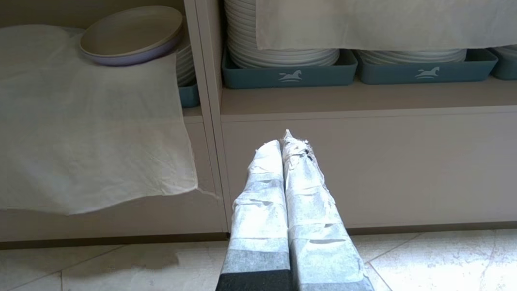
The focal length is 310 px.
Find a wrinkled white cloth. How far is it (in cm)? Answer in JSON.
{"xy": [56, 130], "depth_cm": 54.5}
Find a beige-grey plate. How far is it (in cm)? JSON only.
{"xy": [131, 34], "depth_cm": 60.4}
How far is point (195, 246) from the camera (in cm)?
81.3
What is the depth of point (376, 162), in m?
0.625
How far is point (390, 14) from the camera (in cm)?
51.0
